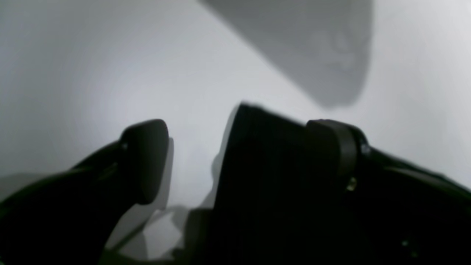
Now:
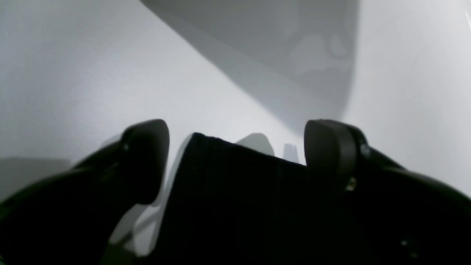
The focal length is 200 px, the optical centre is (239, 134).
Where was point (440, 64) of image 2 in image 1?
[444, 50]
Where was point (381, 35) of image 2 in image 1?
[388, 26]
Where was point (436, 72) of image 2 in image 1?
[441, 57]
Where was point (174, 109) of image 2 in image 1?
[225, 89]
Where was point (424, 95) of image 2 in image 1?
[431, 77]
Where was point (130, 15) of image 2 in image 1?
[188, 18]
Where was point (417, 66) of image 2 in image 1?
[422, 52]
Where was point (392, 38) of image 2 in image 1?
[398, 29]
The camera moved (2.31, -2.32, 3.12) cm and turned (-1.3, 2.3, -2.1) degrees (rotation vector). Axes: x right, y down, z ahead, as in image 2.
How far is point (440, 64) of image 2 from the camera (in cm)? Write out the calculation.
In image 1: (444, 50)
Lens distortion: too large to triangulate
Depth by eye ≈ 22.7 cm
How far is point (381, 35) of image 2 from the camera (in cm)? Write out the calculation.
In image 1: (388, 26)
Lens distortion: small
Corrected for the turn = (388, 26) rotated by (1.3, -2.3, 2.1) degrees = (381, 29)
Shift in y = 29 - 35 = -6 px, too small to triangulate
Depth by eye ≈ 19.8 cm
